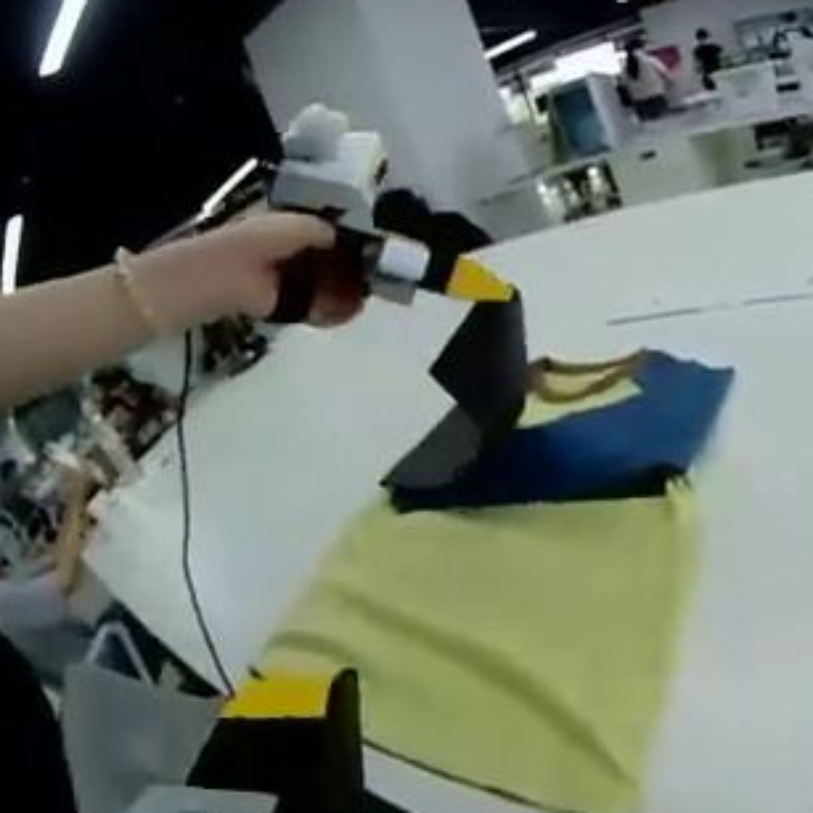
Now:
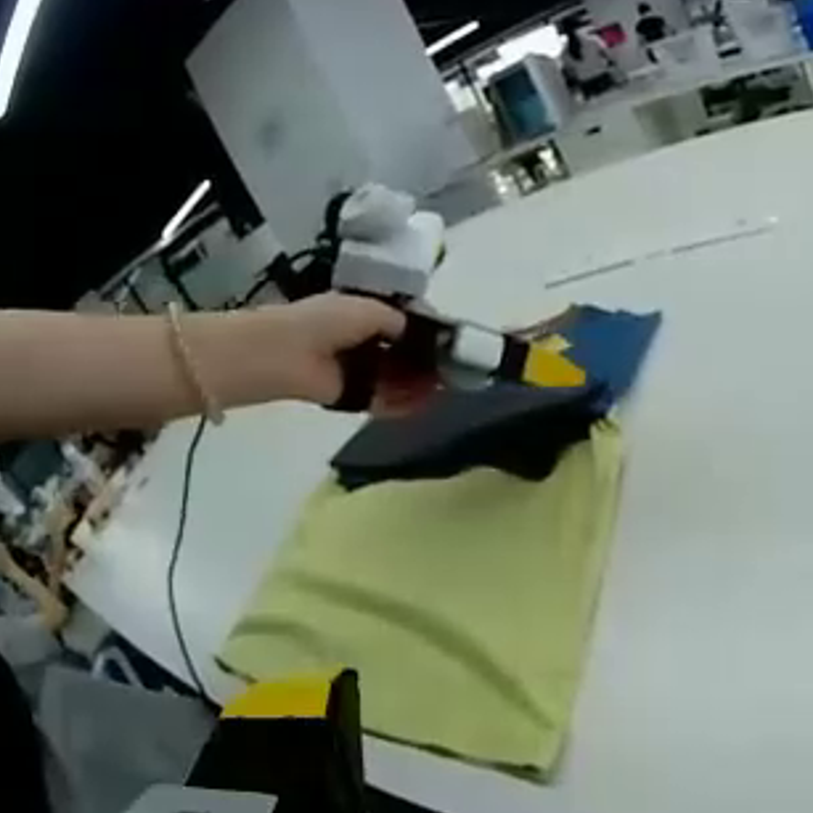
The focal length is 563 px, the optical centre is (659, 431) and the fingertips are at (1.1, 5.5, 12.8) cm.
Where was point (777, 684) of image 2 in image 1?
out of view
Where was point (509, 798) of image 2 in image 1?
out of view
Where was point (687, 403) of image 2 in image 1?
[764, 468]
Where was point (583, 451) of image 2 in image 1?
[660, 506]
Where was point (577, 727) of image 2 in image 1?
[654, 780]
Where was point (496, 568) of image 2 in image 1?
[567, 615]
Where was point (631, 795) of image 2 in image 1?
out of view
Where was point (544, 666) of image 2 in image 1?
[619, 718]
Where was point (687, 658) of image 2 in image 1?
[764, 722]
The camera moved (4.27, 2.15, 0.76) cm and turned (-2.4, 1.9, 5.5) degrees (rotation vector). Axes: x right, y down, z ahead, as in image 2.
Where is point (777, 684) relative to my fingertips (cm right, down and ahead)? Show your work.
In image 1: out of view, so can't triangulate
Depth: about 21.5 cm
Right of the camera: about 4.9 cm
Down from the camera: about 10.6 cm
Offset = (right, down, depth) - fingertips = (4.9, 10.6, 21.5) - (1.1, 5.5, 12.8) = (3.8, 5.1, 8.7) cm
Between the fingers? no
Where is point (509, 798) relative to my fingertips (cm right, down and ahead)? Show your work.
In image 1: out of view, so can't triangulate
Depth: about 21.2 cm
Right of the camera: about -6.9 cm
Down from the camera: about 16.9 cm
Offset = (right, down, depth) - fingertips = (-6.9, 16.9, 21.2) - (1.1, 5.5, 12.8) = (-8.0, 11.4, 8.4) cm
Between the fingers? no
